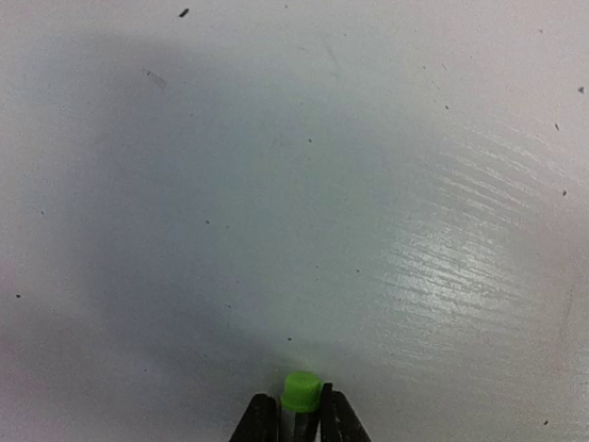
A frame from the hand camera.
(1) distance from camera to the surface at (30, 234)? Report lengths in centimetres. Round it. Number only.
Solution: 11
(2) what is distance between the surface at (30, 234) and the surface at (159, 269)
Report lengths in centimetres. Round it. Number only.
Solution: 5
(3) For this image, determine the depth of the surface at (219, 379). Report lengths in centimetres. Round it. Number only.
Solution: 10
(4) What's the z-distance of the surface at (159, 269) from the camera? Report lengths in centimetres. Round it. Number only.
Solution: 10
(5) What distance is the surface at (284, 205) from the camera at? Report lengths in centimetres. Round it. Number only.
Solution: 10
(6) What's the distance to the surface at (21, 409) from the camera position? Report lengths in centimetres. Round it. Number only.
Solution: 11
